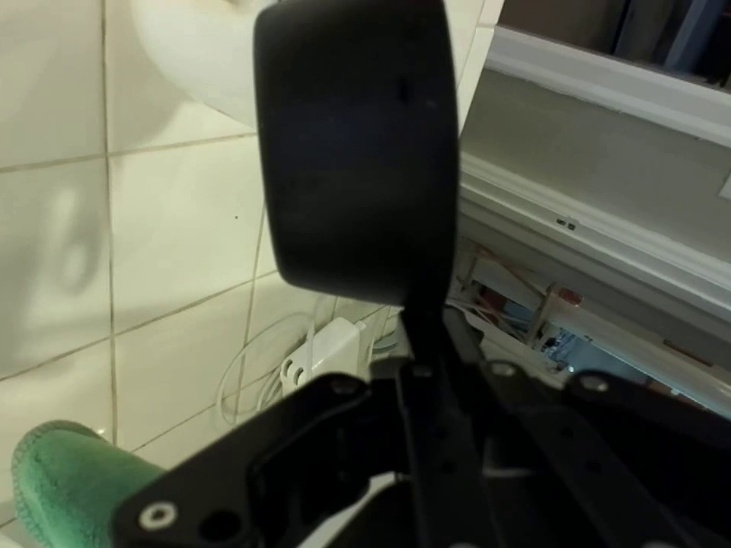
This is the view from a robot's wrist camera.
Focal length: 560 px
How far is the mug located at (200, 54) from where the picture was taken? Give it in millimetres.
About 209 millimetres
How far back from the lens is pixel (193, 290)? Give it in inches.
About 14.7 inches
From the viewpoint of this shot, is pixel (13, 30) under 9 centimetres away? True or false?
False
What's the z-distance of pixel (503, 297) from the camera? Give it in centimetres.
About 351.1 centimetres
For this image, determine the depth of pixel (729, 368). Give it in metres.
About 1.381 metres
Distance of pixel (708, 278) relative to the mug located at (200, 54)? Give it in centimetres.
About 142.0 centimetres
